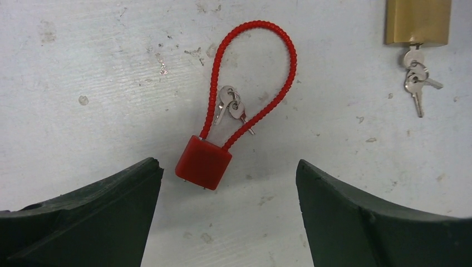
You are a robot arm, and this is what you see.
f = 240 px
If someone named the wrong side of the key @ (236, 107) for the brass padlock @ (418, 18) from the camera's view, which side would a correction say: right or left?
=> right
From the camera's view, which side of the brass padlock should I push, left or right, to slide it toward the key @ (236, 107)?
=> right
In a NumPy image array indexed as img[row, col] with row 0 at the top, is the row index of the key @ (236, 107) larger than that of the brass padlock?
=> yes
